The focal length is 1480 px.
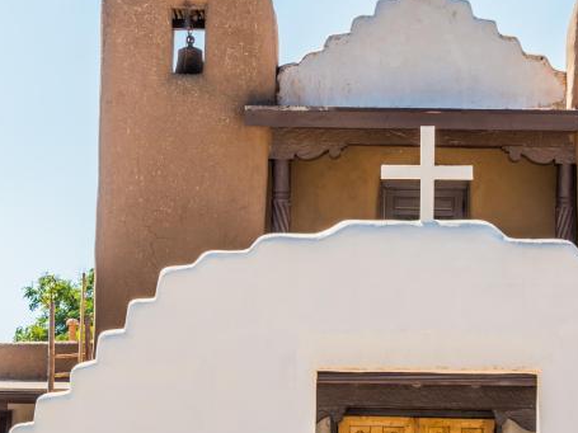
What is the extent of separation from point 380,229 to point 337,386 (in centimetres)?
440

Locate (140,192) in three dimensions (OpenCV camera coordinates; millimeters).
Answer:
(-1584, -253, 16102)

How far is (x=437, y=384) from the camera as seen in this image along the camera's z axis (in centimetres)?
1151

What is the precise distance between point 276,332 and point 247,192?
485 centimetres

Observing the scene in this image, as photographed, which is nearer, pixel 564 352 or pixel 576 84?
pixel 564 352

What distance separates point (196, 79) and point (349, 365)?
5791 millimetres

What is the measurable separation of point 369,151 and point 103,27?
3227 mm

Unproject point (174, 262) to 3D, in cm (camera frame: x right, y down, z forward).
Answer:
(-121, 49, 1594)

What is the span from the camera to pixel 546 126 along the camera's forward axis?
15667mm

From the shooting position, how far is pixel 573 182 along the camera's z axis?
16.1 meters

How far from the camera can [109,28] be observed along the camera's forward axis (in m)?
16.5

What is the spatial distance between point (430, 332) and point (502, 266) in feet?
2.49

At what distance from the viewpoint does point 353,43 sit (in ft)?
55.3

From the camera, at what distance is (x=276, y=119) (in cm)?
1586

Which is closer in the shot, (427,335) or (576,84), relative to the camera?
(427,335)

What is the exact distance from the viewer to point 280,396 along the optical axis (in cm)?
1121

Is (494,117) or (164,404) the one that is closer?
(164,404)

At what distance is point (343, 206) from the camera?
17.0 metres

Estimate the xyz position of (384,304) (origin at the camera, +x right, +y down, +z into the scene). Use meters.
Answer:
(0.73, 0.67, 11.30)

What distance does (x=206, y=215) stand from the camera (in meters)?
16.0

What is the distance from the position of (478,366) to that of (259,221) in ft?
17.1
